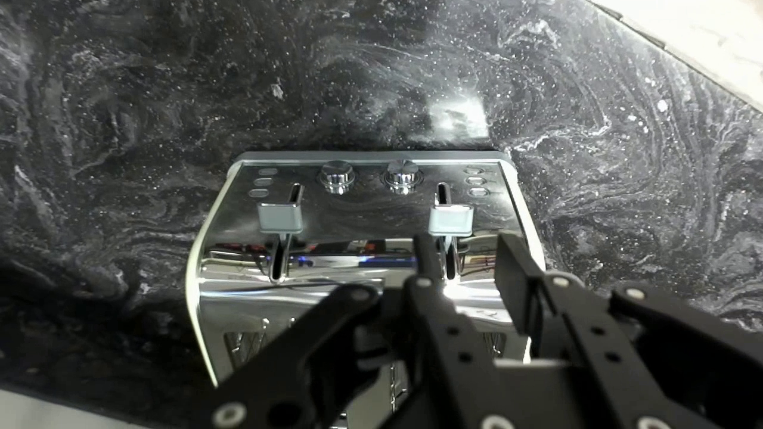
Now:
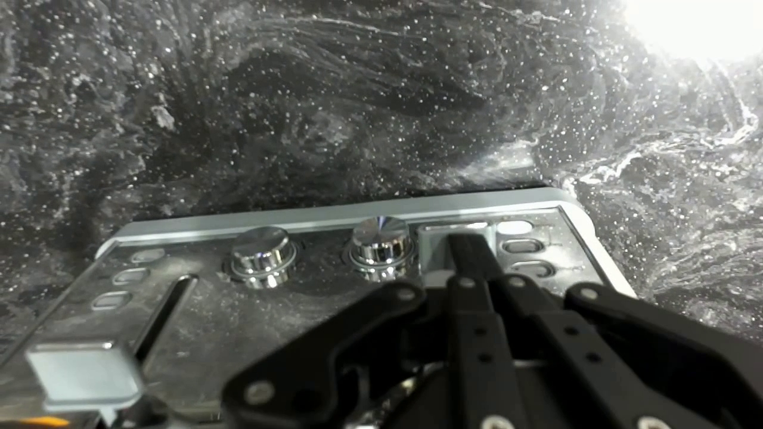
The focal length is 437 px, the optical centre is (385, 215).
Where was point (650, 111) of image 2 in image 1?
[554, 113]
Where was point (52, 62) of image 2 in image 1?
[216, 53]
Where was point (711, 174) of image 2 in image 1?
[586, 151]
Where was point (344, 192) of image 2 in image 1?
[377, 144]
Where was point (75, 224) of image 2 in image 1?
[207, 149]
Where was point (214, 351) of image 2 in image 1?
[323, 219]
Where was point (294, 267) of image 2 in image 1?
[355, 184]
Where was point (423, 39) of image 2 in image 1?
[434, 62]
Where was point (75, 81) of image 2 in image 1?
[228, 65]
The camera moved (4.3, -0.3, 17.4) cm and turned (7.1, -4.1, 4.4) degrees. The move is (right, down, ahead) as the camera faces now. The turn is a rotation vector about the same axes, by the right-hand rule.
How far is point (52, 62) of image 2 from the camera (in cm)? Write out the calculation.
Match in image 1: (216, 53)
Lens distortion: small
Without the rotation = (216, 53) rotated by (-7.1, 4.1, -4.4) degrees = (247, 127)
Shift in x = 247 - 52 = 195 px
Pixels from centre = 247 - 385 = -138 px
Depth = (focal length * move right - pixels from centre * move ahead) / shift = (437 * 4.3 - (-138) * 17.4) / 195 = (1879.1 - (-2401.2)) / 195 = 4280.3 / 195 = 22.0 cm
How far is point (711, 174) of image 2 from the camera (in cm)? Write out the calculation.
Match in image 1: (586, 151)
Lens distortion: small
Without the rotation = (586, 151) rotated by (-7.1, 4.1, -4.4) degrees = (619, 188)
Shift in x = 619 - 711 = -92 px
Pixels from centre = 619 - 385 = 234 px
Depth = (focal length * move right - pixels from centre * move ahead) / shift = (437 * 4.3 - 234 * 17.4) / (-92) = (1879.1 - 4071.6) / (-92) = -2192.5 / (-92) = 23.8 cm
